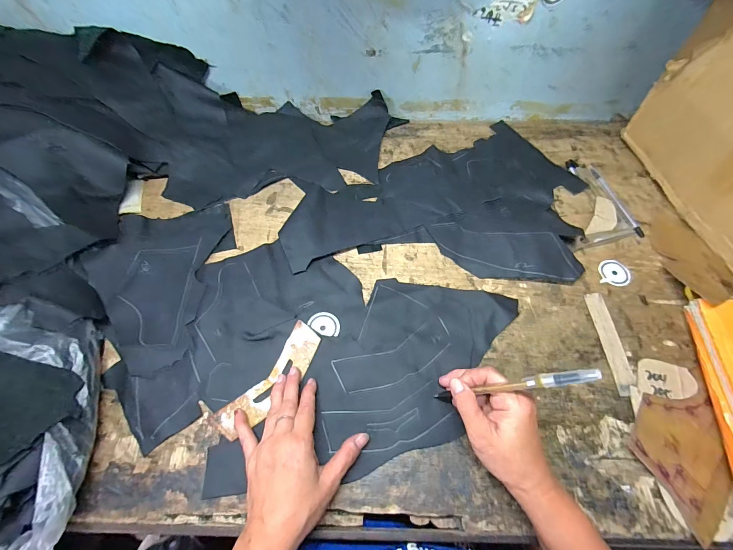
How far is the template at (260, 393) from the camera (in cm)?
35.9
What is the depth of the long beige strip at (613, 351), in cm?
38.8
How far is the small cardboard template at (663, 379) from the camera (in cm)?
36.4
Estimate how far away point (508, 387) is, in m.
0.28
